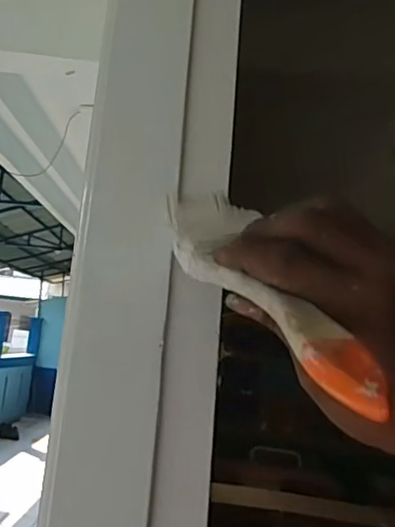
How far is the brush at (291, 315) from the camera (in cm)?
28.8
